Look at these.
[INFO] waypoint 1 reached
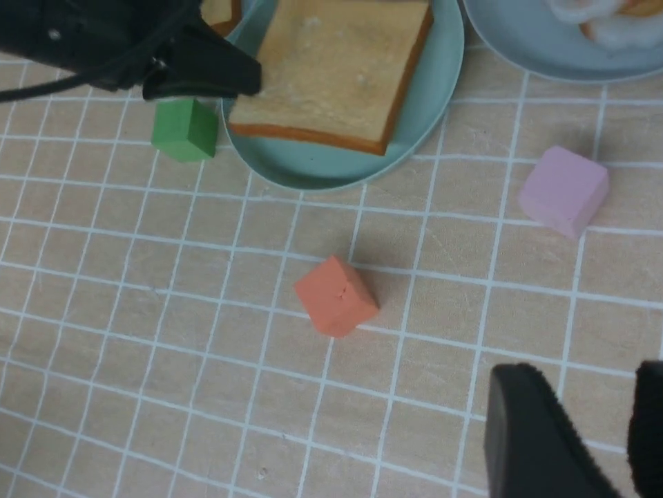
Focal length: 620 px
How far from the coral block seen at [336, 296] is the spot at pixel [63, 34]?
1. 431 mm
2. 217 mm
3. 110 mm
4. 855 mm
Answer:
2
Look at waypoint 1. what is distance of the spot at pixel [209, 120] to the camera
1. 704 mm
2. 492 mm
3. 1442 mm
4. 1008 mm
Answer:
2
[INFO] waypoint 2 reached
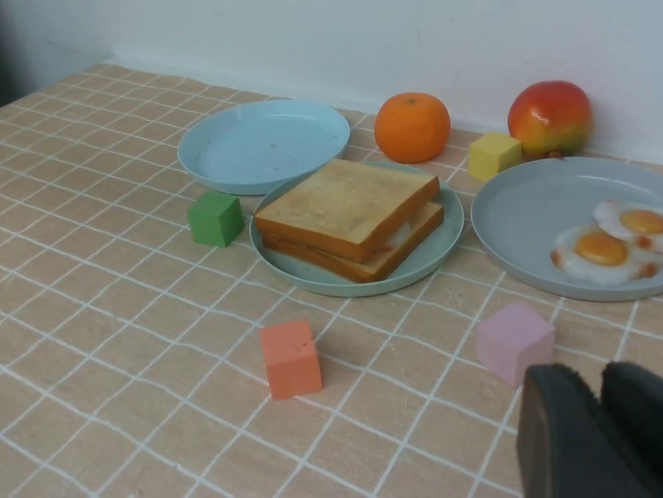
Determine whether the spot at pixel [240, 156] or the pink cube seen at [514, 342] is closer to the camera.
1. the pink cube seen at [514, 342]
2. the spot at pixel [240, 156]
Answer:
1
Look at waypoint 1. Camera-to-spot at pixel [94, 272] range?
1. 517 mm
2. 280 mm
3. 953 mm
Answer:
1
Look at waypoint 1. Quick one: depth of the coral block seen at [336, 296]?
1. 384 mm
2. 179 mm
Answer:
1
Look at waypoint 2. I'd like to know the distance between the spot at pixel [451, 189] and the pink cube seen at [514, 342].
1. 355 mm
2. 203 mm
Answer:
2
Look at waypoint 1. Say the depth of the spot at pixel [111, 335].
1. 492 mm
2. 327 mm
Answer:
1
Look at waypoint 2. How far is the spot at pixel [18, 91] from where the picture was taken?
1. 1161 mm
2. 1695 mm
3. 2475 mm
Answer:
1
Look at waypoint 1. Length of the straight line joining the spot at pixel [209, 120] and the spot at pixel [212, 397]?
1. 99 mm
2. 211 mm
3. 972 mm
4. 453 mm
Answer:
2
